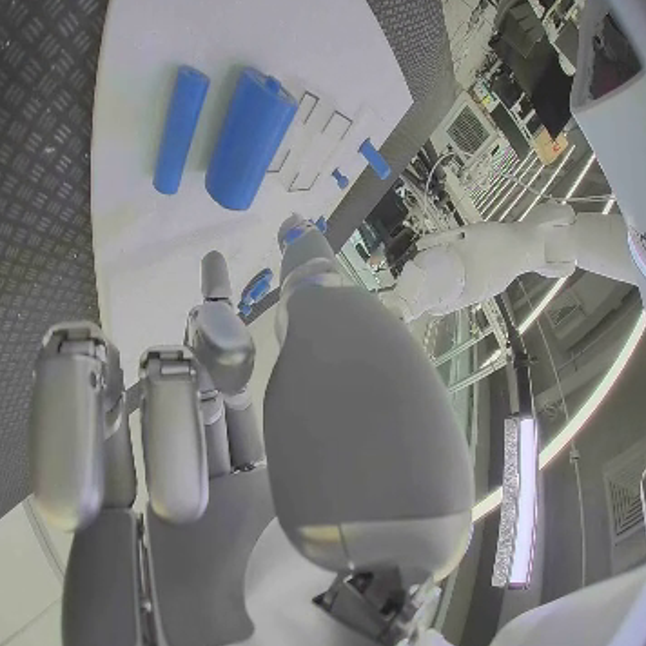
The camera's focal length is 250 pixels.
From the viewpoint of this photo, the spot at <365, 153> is 272 mm away.
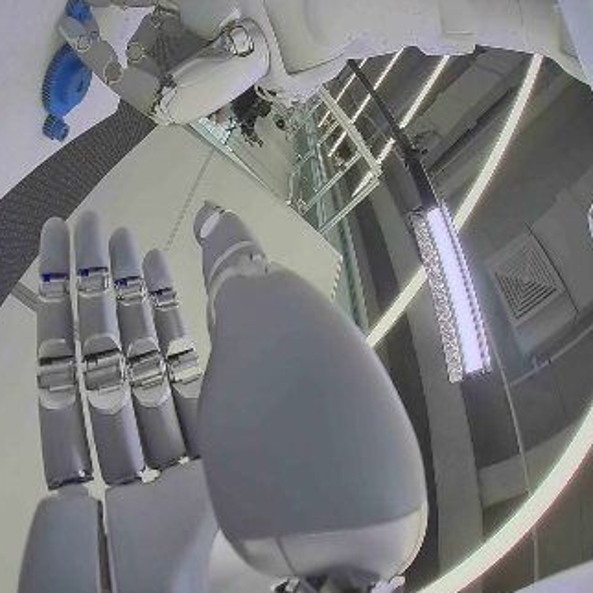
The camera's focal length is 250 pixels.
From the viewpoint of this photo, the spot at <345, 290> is 2534 mm away.
